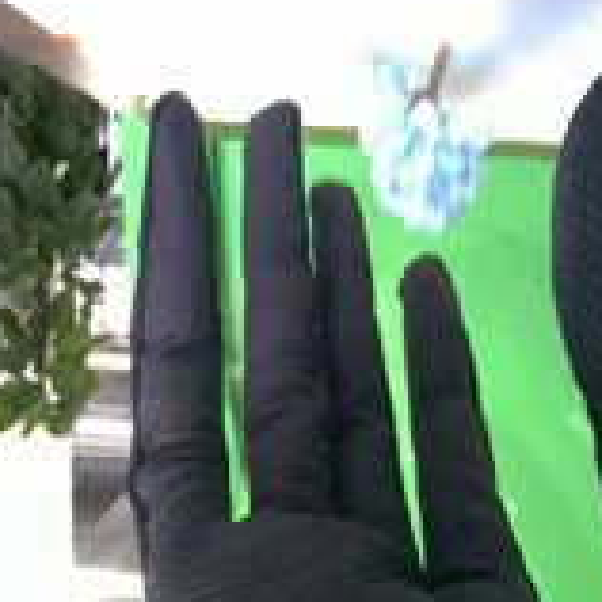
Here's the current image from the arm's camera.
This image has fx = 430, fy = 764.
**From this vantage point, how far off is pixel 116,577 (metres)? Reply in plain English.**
The range from the camera to pixel 116,577 is 3.642 metres.

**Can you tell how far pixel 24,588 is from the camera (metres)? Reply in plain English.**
The range from the camera to pixel 24,588 is 3.131 metres.

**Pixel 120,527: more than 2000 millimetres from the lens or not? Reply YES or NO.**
YES.

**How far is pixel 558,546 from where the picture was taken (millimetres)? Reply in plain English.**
In camera coordinates, pixel 558,546 has a depth of 1096 millimetres.

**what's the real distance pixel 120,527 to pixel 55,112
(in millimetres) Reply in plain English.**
From pixel 120,527 to pixel 55,112 it is 2603 millimetres.

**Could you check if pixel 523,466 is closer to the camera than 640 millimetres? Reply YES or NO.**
NO.

